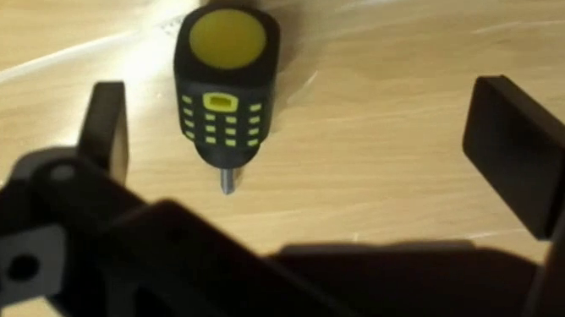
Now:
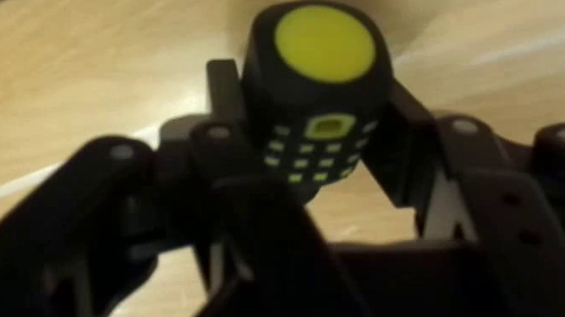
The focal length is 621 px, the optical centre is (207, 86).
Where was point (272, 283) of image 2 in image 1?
on the gripper
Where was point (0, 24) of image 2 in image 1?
out of view
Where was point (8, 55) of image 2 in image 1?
out of view
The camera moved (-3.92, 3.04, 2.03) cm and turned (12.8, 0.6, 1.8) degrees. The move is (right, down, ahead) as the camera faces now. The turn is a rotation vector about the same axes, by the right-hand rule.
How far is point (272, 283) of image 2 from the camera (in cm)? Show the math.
Same point in image 1: it moves with the camera, so can't triangulate
Depth ≈ 7.9 cm
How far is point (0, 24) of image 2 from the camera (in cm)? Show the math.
Same point in image 1: out of view, so can't triangulate
Depth ≈ 22.6 cm
